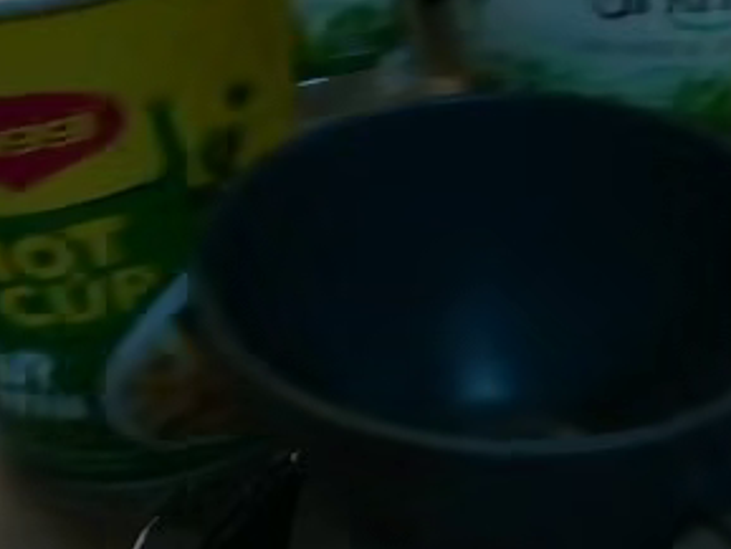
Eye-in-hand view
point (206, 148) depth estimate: 7.0 in
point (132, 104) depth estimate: 6.5 in
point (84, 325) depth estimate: 7.4 in
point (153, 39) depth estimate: 6.4 in
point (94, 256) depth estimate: 7.0 in
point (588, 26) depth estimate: 8.3 in
